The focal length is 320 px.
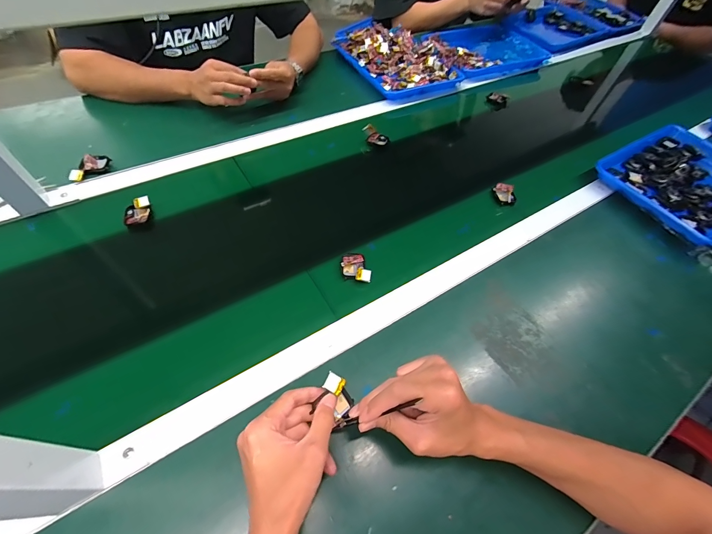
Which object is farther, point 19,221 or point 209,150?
point 209,150

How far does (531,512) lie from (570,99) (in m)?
1.746

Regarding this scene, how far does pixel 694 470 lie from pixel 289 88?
1554 millimetres

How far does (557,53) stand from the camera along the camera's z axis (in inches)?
40.81

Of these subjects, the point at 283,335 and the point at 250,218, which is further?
the point at 250,218

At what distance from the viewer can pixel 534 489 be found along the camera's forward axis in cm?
34.6

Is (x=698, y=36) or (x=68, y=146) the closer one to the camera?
(x=68, y=146)

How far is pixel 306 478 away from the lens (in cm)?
27.4

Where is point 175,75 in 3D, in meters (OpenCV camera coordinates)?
(-0.365, -0.386, 0.652)

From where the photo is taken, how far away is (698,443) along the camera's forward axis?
28.28 inches

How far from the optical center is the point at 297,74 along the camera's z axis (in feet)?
2.426

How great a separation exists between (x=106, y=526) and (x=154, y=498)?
43 mm

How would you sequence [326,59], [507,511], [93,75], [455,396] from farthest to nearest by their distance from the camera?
[326,59], [93,75], [507,511], [455,396]

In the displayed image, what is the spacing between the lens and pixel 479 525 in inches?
13.19

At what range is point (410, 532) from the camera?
1.075ft

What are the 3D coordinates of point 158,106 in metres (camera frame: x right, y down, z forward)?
(-0.428, -0.348, 0.700)

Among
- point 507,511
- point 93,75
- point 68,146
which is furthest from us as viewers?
point 93,75

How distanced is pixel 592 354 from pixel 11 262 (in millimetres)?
857

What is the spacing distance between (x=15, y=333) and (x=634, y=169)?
1122 mm

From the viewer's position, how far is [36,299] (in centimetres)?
48.9

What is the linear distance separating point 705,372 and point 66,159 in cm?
106.9

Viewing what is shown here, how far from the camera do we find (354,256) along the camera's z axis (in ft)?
1.646

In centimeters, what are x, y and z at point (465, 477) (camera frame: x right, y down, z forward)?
(12.0, 23.1, 35.3)
